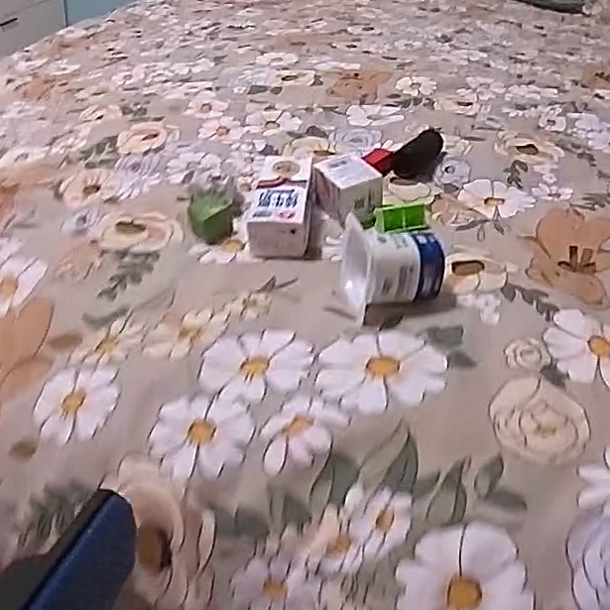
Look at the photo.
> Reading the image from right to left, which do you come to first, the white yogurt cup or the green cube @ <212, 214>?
The white yogurt cup
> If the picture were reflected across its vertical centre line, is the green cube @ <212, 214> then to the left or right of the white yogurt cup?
Right
